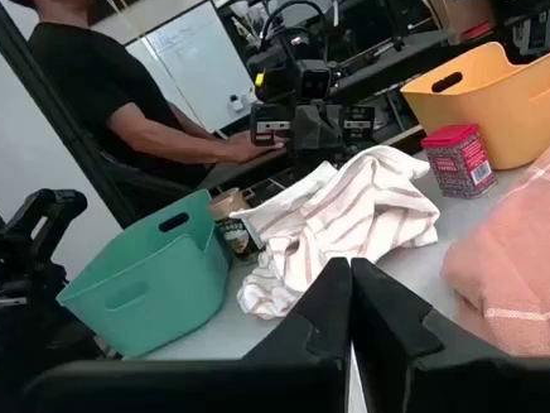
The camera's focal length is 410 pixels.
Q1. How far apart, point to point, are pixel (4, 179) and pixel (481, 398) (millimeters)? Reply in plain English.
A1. Pixel (4, 179) and pixel (481, 398) are 2867 mm apart.

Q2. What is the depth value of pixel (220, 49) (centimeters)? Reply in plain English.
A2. In this image, the depth of pixel (220, 49) is roughly 302.5 cm.

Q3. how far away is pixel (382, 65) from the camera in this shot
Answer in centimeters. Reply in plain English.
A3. In this image, the depth of pixel (382, 65) is roughly 100.4 cm.

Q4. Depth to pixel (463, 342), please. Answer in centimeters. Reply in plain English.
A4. In this image, the depth of pixel (463, 342) is roughly 6.0 cm.

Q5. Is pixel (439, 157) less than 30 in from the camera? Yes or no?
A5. yes

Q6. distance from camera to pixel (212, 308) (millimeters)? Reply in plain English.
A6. Looking through the camera, pixel (212, 308) is about 548 mm away.

